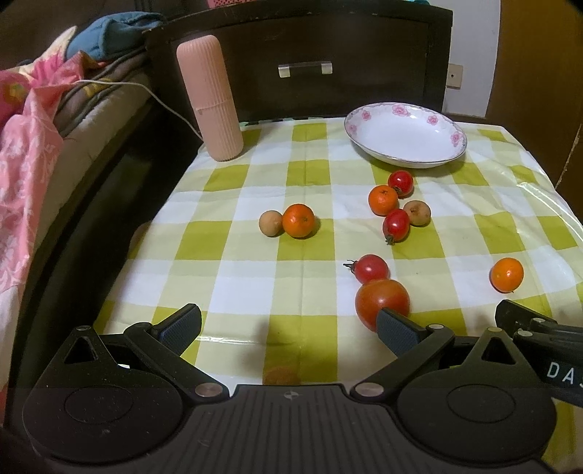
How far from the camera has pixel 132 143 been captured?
0.379 metres

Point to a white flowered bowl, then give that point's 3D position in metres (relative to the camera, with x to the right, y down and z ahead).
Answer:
(405, 136), at (0.180, -0.174, 0.376)

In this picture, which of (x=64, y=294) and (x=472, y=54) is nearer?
(x=64, y=294)

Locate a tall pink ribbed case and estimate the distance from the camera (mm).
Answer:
(210, 98), 315 mm

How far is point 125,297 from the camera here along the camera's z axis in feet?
0.819

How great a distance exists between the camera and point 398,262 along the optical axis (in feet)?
0.814

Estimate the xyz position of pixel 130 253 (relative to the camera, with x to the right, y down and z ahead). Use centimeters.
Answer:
(-19.7, 0.8, 29.4)

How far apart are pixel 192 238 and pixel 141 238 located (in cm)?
7.6

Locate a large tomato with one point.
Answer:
[382,303]

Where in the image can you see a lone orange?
[507,274]

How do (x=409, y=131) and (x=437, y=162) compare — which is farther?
(x=409, y=131)

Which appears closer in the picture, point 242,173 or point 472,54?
point 242,173

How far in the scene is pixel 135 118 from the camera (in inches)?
15.03

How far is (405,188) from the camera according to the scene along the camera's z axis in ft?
0.951

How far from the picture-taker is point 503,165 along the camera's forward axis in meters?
0.313

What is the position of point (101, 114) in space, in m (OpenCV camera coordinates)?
(-0.265, -0.185, 0.279)

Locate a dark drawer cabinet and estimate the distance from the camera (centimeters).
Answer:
(306, 62), 39.2 centimeters

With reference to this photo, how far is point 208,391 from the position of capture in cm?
6.0

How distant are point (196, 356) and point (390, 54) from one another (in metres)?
0.531

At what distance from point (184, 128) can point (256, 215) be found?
1.025 feet

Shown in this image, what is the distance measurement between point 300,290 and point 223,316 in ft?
0.235

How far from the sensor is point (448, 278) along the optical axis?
0.749 feet
